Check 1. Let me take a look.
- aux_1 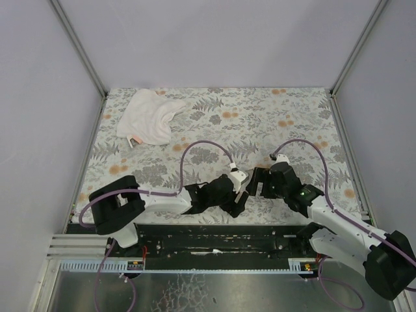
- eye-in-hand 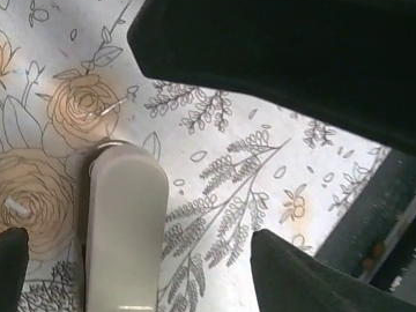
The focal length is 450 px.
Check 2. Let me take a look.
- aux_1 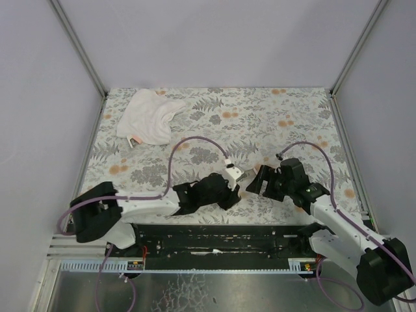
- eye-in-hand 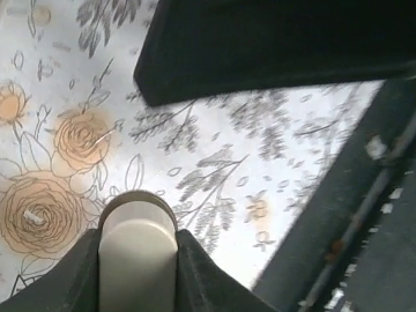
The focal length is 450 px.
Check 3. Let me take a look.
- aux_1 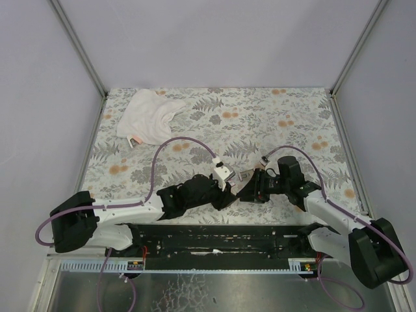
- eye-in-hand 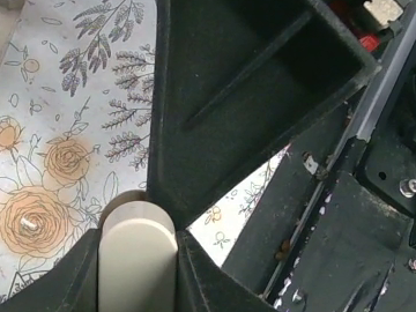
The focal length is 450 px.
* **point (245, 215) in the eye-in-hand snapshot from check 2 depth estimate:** 23.7 centimetres.
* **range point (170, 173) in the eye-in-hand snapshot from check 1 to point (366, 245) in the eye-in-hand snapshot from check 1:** 10.9 centimetres.
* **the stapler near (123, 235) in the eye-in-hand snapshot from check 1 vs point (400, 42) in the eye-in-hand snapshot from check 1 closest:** Point (400, 42) in the eye-in-hand snapshot from check 1.
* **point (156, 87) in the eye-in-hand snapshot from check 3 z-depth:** 13.7 centimetres.
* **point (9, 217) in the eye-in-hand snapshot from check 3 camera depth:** 23.9 centimetres.
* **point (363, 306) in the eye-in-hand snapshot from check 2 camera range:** 25.1 centimetres.
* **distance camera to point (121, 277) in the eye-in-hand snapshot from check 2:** 11.4 centimetres.
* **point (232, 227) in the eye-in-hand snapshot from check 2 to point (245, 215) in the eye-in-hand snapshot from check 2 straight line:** 0.9 centimetres.
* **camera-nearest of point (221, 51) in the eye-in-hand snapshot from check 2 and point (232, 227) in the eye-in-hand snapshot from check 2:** Point (221, 51) in the eye-in-hand snapshot from check 2.
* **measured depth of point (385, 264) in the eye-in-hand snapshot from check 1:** 22.3 centimetres.
